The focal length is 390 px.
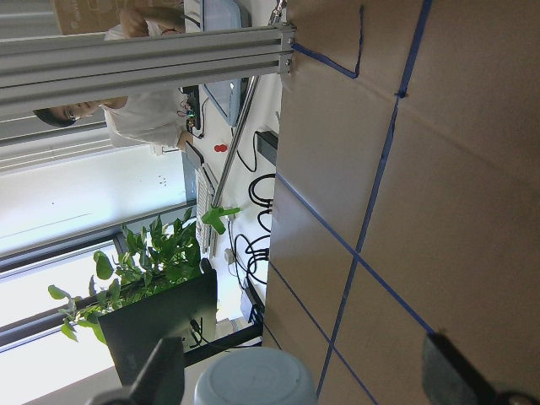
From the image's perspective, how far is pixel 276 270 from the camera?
873mm

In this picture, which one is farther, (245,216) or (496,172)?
(245,216)

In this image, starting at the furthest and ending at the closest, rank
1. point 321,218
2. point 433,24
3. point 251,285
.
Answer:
point 251,285
point 321,218
point 433,24

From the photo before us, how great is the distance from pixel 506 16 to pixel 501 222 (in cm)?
17.9

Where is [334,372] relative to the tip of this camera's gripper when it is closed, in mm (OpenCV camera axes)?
(110, 272, 600)

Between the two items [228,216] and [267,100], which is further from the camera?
[228,216]

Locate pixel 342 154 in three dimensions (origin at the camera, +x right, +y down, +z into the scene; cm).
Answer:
(10.0, -6.7, 54.9)

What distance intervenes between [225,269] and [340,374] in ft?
2.561

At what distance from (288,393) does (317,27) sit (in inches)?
18.71

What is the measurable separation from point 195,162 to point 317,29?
3.121 feet

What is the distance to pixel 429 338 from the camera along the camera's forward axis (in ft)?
0.452

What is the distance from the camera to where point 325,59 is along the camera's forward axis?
20.60 inches

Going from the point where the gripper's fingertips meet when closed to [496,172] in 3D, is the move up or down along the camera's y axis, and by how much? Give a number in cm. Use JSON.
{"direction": "up", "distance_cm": 8.5}

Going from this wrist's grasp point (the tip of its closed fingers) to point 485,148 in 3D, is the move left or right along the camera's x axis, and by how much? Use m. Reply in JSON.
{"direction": "right", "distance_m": 0.186}

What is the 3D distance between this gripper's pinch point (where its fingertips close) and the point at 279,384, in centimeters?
2.5

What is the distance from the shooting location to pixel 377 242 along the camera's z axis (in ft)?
1.761

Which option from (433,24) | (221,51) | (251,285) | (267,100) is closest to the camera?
(433,24)

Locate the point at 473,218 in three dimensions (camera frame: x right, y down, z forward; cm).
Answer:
(20.2, 1.6, 39.3)

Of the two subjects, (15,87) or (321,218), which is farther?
(321,218)

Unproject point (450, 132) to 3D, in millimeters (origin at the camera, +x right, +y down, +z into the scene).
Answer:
(178, -69, 389)

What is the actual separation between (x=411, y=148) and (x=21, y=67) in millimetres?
433

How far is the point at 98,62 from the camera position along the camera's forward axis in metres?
0.452

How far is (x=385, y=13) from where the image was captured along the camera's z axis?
0.419 m

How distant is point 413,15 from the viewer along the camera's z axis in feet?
1.277

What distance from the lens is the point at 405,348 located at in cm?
54.7

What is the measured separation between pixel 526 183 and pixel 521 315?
0.133 m

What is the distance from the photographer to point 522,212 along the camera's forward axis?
347 mm
